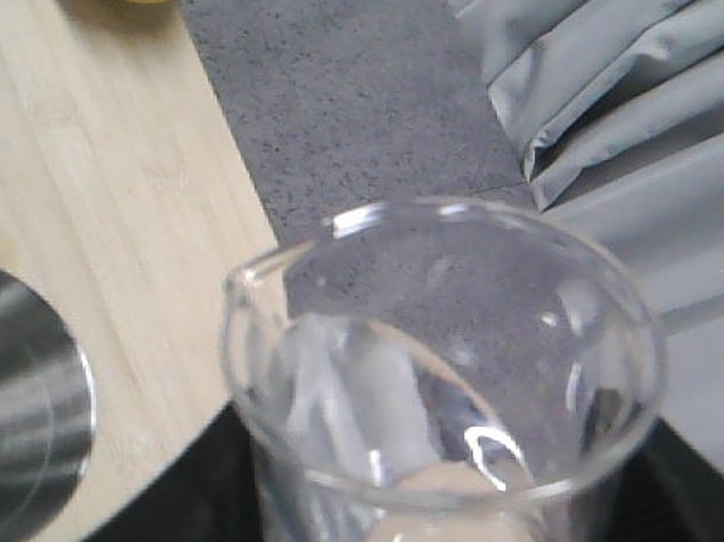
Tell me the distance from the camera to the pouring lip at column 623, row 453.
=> 10 cm
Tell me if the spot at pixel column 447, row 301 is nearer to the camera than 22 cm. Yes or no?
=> yes
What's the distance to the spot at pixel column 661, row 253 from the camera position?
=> 64 cm
